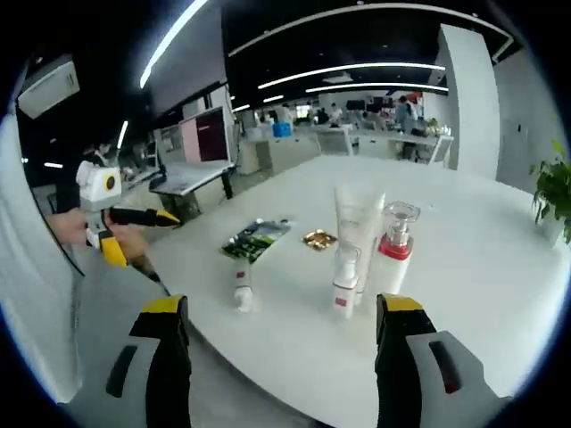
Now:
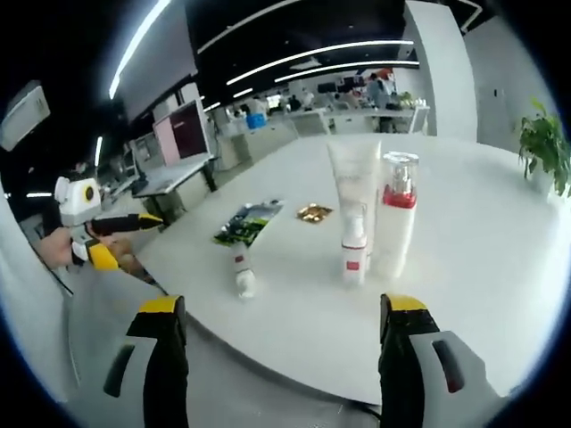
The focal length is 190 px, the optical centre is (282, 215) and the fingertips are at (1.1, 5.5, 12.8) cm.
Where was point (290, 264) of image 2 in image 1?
[287, 287]
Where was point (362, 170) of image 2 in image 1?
[362, 217]
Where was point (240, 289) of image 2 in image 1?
[237, 303]
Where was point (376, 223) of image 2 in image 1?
[370, 265]
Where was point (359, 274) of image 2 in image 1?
[346, 310]
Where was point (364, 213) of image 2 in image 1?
[358, 258]
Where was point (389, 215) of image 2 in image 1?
[383, 262]
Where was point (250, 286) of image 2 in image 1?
[247, 302]
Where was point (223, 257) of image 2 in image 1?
[227, 269]
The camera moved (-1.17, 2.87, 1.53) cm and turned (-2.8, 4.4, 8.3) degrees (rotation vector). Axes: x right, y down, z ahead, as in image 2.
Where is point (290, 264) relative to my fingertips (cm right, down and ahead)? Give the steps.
Same point in image 1: (287, 287)
Lens distortion: too large to triangulate
Estimated depth ≈ 30.5 cm
Right of the camera ≈ 1.3 cm
Down from the camera ≈ 8.1 cm
Offset = (right, down, depth) - fingertips = (1.3, 8.1, 30.5) - (1.1, 5.5, 12.8) = (0.2, 2.6, 17.7) cm
Between the fingers? no
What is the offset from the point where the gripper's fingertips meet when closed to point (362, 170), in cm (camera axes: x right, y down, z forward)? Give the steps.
Same point in image 1: (362, 217)
Lens distortion: too large to triangulate
Estimated depth ≈ 18.1 cm
Right of the camera ≈ 8.4 cm
Down from the camera ≈ -4.6 cm
Offset = (right, down, depth) - fingertips = (8.4, -4.6, 18.1) - (1.1, 5.5, 12.8) = (7.3, -10.1, 5.3) cm
Between the fingers? no
